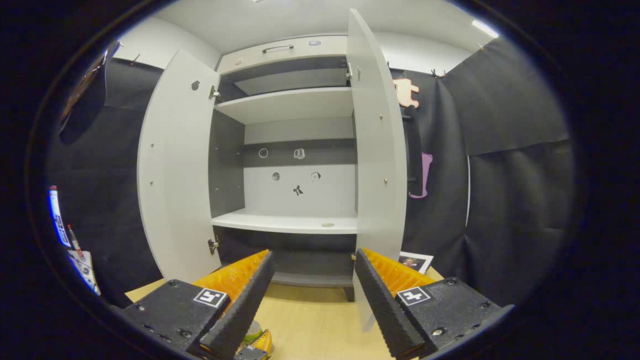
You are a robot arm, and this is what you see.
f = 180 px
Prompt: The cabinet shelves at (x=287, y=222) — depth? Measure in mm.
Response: About 533 millimetres.

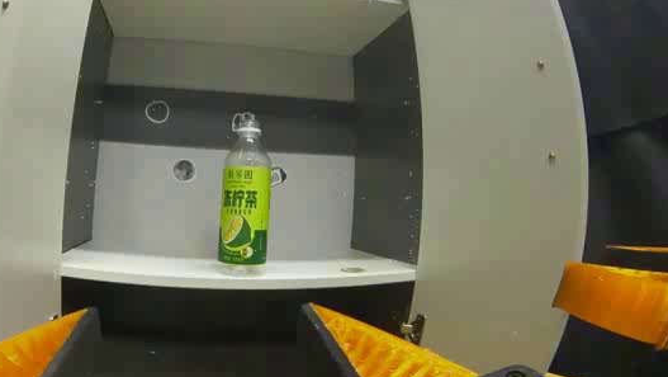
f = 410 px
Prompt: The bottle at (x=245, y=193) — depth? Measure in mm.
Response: About 454 millimetres.

